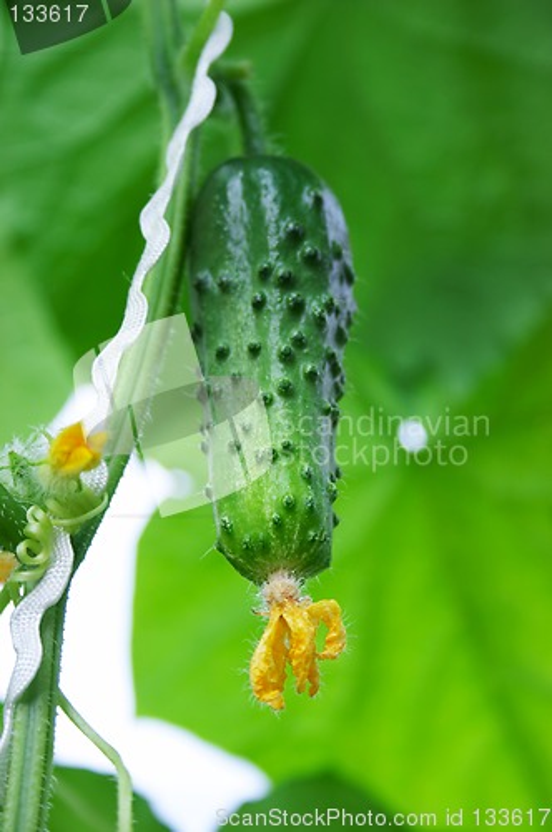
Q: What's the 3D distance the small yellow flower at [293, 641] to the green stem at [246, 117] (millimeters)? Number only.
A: 143
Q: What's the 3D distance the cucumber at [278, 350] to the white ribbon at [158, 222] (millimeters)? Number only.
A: 37
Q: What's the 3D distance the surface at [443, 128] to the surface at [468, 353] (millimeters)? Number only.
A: 74
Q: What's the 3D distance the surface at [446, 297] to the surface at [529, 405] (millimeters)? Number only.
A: 44
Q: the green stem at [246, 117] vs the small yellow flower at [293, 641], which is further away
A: green stem
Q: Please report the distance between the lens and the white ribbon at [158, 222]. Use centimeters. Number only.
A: 40.5
